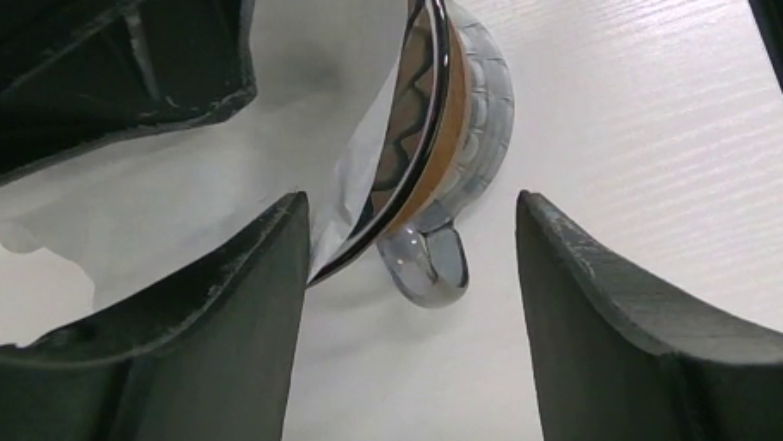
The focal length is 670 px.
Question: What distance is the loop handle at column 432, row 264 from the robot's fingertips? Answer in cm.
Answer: 14.1 cm

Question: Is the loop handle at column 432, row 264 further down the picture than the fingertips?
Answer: yes

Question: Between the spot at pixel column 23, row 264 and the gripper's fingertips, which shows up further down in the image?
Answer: the spot at pixel column 23, row 264

